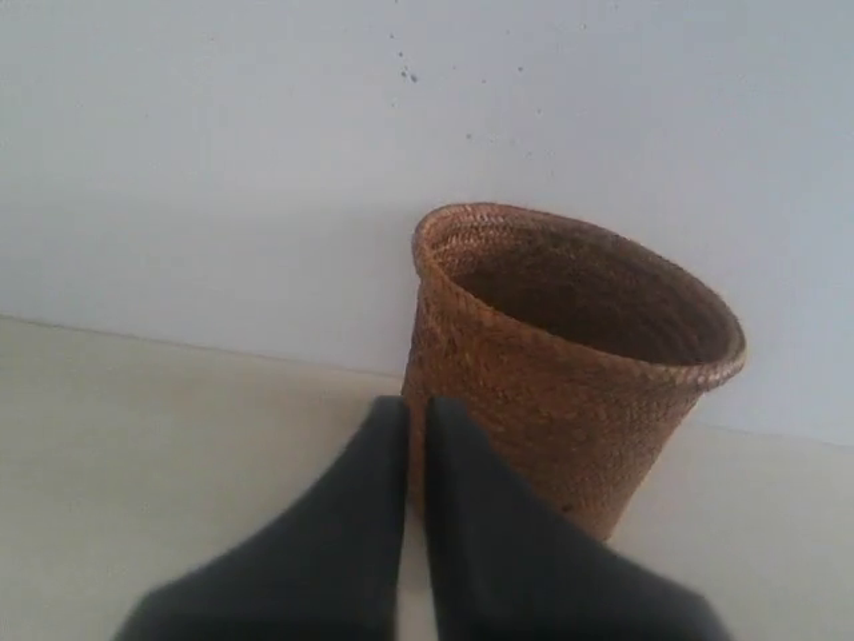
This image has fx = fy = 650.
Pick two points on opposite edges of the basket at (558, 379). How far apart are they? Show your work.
Real size ≈ 21.3 cm
Edge pixels: (412, 351), (701, 394)
Size in pixels = √((701 − 412)² + (394 − 351)²) = 292 px
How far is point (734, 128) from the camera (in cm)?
60.6
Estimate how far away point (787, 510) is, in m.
0.71
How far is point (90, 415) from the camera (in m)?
0.58
